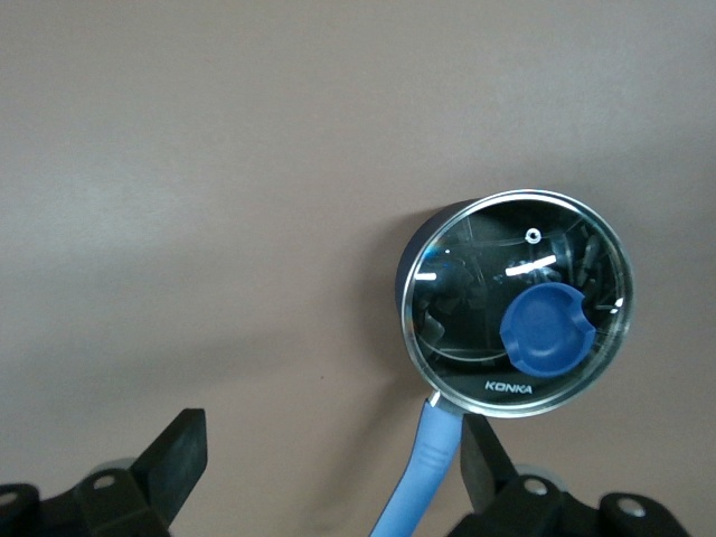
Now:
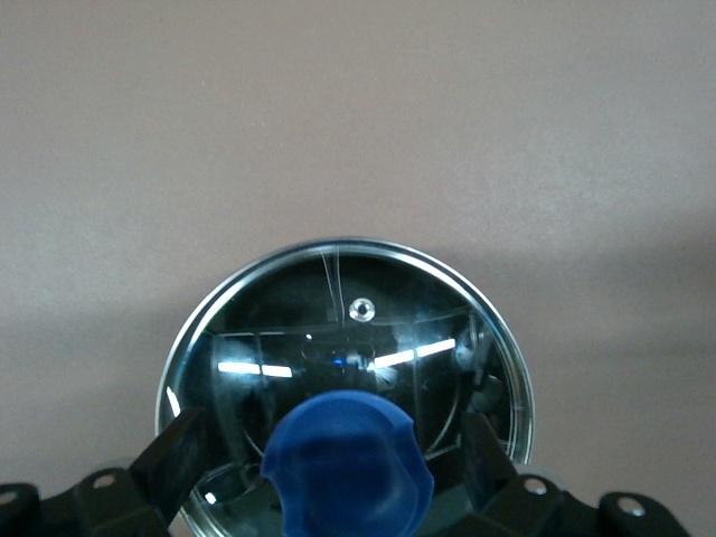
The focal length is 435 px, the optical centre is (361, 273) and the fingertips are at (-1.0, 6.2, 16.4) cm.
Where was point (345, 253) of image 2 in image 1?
[513, 199]
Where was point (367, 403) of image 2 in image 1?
[557, 287]
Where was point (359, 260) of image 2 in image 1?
[521, 202]
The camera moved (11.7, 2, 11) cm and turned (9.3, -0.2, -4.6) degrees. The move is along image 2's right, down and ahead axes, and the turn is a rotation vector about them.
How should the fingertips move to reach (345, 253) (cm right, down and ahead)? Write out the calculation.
Same point in image 1: (513, 199)
Lens distortion: small
With the camera's turn undone = (513, 199) rotated by (-9.3, 0.2, 4.6) degrees = (515, 282)
Parallax in x = 515 - 345 = 170 px
Pixels from centre = 515 - 361 = 154 px
Depth = (focal length * move right - pixels from centre * move ahead) / parallax = (435 * 11.7 - 154 * 11) / 170 = (5089.5 - 1694) / 170 = 3395.5 / 170 = 20.0 cm
Right of the camera = (x - centre x) * depth / focal length = (345 - 361) * 20.0 / 435 = -0.7 cm
Down from the camera = (y - centre y) * depth / focal length = (253 - 273) * 20.0 / 435 = -0.9 cm
Offset = (right, down, depth) - fingertips = (-0.7, -0.9, 20.0) - (-1.0, 6.2, 16.4) = (0.3, -7.1, 3.6) cm
Would closing now pinch that exact spot? no
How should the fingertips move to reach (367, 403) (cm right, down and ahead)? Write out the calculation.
Same point in image 1: (557, 287)
Lens distortion: small
With the camera's turn undone = (557, 287) rotated by (-9.3, 0.2, 4.6) degrees = (558, 375)
Parallax in x = 558 - 367 = 191 px
Pixels from centre = 558 - 361 = 197 px
Depth = (focal length * move right - pixels from centre * move ahead) / parallax = (435 * 11.7 - 197 * 11) / 191 = (5089.5 - 2167) / 191 = 2922.5 / 191 = 15.3 cm
Right of the camera = (x - centre x) * depth / focal length = (367 - 361) * 15.3 / 435 = 0.2 cm
Down from the camera = (y - centre y) * depth / focal length = (403 - 273) * 15.3 / 435 = 4.6 cm
Offset = (right, down, depth) - fingertips = (0.2, 4.6, 15.3) - (-1.0, 6.2, 16.4) = (1.2, -1.6, -1.1) cm
Would closing now pinch that exact spot? maybe
